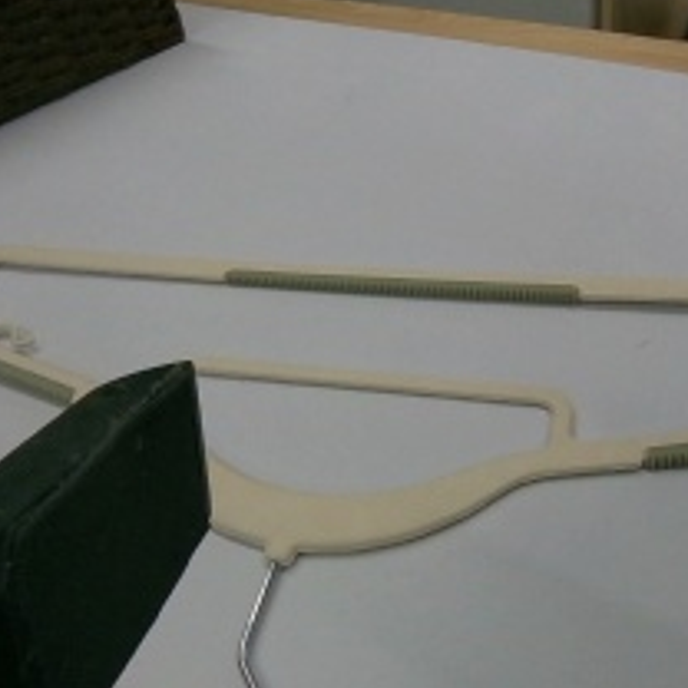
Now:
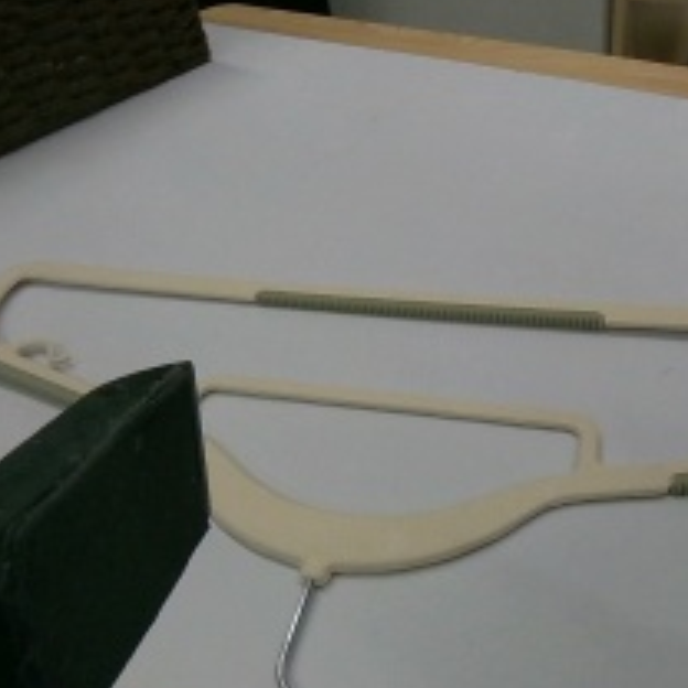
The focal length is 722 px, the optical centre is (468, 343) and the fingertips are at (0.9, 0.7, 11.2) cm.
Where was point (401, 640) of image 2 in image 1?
[367, 620]
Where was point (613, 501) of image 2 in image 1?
[586, 476]
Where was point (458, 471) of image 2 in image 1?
[428, 448]
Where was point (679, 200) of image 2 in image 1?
[660, 171]
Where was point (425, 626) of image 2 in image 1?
[391, 606]
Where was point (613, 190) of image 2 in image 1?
[593, 162]
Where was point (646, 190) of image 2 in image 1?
[627, 162]
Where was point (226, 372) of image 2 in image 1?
[194, 352]
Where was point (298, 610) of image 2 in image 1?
[261, 591]
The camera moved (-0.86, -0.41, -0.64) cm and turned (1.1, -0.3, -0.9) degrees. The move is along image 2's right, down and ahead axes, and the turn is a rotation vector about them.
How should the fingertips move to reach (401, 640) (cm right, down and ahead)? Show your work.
Same point in image 1: (367, 620)
Lens distortion: small
With the camera's turn undone = (367, 620) rotated by (-1.1, 0.3, 0.9) degrees = (366, 634)
Disparity in x = 366 − 401 = -35 px
Pixels from centre = 366 − 468 = -102 px
Depth = (focal length × move right − pixels from centre × move ahead) / disparity = (722 × (-0.86) − (-102) × (-0.64)) / (-35) = (-620.92 − 65.28) / (-35) = -686.2 / (-35) = 19.6 cm
Right of the camera = (x − centre x) × depth / focal length = (401 − 468) × 19.6 / 722 = -1.8 cm
Down from the camera = (y − centre y) × depth / focal length = (640 − 343) × 19.6 / 722 = 8.1 cm
Offset = (right, down, depth) − fingertips = (-1.8, 8.1, 19.6) − (0.9, 0.7, 11.2) = (-2.7, 7.4, 8.4) cm
Between the fingers? no
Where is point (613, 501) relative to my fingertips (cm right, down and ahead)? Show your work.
Same point in image 1: (586, 476)
Lens distortion: small
With the camera's turn undone = (586, 476) rotated by (-1.1, 0.3, 0.9) degrees = (588, 492)
Disparity in x = 588 − 613 = -25 px
Pixels from centre = 588 − 468 = 120 px
Depth = (focal length × move right − pixels from centre × move ahead) / disparity = (722 × (-0.86) − 120 × (-0.64)) / (-25) = (-620.92 − (-76.8)) / (-25) = -544.12 / (-25) = 21.8 cm
Right of the camera = (x − centre x) × depth / focal length = (613 − 468) × 21.8 / 722 = 4.4 cm
Down from the camera = (y − centre y) × depth / focal length = (501 − 343) × 21.8 / 722 = 4.8 cm
Offset = (right, down, depth) − fingertips = (4.4, 4.8, 21.8) − (0.9, 0.7, 11.2) = (3.5, 4.1, 10.6) cm
Between the fingers? no
